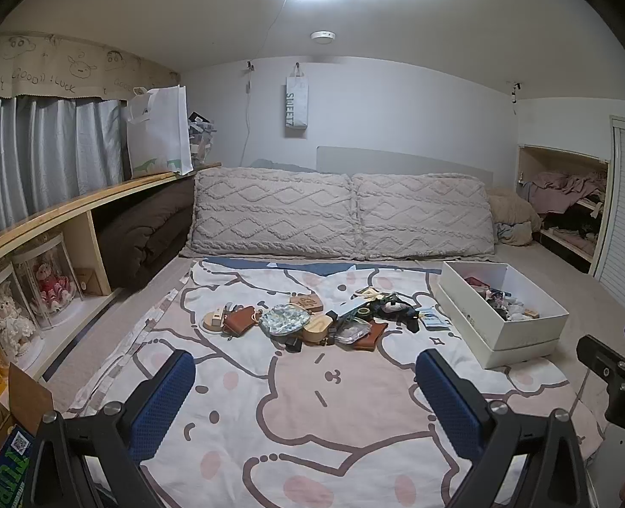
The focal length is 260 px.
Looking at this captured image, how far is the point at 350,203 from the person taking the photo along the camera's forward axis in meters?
1.057

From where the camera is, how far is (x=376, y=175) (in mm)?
1102

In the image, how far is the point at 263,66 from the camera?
118.9 centimetres

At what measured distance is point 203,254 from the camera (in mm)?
906

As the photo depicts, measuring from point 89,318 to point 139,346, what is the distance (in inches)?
9.13

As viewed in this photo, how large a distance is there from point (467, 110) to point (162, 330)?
183.8cm

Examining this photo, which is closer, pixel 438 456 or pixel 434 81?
pixel 438 456

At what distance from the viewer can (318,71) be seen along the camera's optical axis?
1207 mm

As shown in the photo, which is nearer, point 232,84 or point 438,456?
point 438,456

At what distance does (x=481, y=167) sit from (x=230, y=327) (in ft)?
5.574

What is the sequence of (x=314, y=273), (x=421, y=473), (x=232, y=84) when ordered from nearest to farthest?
1. (x=421, y=473)
2. (x=314, y=273)
3. (x=232, y=84)

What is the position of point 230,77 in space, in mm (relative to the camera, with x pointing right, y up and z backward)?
(-459, 1032, -1216)

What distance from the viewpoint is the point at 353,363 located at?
459 millimetres

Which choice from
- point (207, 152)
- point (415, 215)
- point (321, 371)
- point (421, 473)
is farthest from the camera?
point (207, 152)

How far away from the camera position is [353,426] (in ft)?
1.054

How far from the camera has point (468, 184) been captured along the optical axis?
1.050 m

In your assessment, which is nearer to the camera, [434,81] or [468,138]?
[434,81]

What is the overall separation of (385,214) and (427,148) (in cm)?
69.5

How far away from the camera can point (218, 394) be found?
0.360 metres

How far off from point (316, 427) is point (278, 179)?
0.899 m

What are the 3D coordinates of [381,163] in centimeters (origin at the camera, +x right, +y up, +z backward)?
(39.1, 51.9, -139.8)

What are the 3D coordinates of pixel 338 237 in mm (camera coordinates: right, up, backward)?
(98, 63, -984)

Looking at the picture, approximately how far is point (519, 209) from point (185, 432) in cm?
170.9
